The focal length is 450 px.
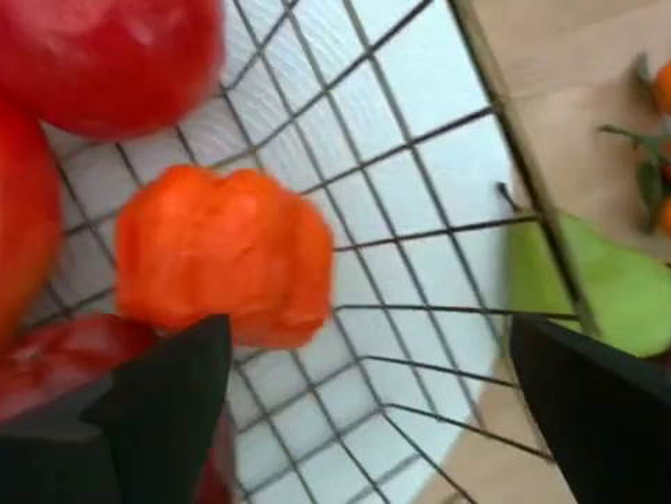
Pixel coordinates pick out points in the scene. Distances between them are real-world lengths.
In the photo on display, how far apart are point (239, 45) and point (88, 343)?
14.6 centimetres

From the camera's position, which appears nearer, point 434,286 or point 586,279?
point 586,279

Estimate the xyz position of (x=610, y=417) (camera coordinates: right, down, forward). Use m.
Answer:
(0.044, 0.027, 0.073)

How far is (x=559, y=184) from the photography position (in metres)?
0.27

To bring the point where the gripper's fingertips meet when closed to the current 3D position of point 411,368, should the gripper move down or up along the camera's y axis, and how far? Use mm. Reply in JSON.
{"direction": "down", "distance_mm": 40}

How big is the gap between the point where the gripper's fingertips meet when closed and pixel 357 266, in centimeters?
11.5

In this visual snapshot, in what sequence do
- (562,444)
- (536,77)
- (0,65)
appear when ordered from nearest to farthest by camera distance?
(562,444) < (0,65) < (536,77)

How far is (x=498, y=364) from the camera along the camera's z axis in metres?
0.26

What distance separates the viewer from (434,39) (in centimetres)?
23.8

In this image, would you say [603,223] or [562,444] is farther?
[603,223]

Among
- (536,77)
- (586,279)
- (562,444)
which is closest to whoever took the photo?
(562,444)

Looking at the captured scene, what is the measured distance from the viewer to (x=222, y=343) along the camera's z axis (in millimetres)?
99

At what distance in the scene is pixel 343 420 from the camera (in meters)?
0.22

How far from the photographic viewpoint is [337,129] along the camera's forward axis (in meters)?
0.22

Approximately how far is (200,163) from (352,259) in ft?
0.28

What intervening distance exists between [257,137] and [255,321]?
0.11 meters

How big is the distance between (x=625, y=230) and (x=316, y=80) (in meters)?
0.21

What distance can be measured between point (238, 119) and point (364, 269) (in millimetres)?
92

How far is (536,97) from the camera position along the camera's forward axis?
26.3 centimetres

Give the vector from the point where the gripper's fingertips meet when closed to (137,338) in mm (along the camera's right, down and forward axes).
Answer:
(-67, 5, 23)

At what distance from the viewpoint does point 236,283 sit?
12.2cm

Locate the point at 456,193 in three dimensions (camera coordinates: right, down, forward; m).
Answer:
(0.064, -0.031, 0.243)

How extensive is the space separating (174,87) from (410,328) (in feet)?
0.52

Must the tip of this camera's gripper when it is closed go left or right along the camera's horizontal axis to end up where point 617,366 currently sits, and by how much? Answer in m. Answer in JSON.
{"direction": "right", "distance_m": 0.039}

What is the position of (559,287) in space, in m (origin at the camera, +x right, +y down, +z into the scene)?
(0.105, 0.017, 0.214)

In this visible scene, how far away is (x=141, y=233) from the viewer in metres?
0.12

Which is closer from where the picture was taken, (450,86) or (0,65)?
(0,65)
